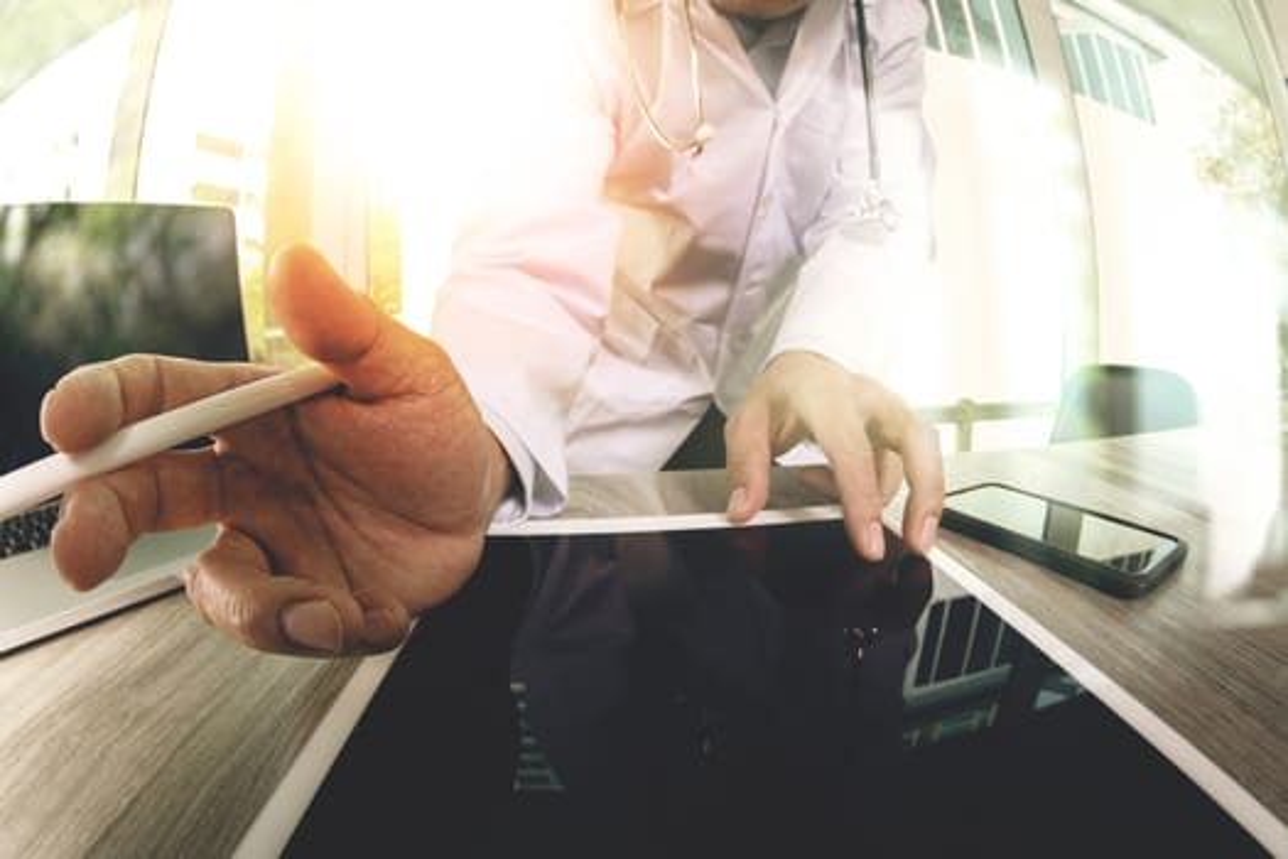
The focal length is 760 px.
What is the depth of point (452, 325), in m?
0.57
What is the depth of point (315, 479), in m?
0.36
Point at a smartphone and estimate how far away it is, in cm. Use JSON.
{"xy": [1065, 538], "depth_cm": 39.4}
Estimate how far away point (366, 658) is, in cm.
30.0
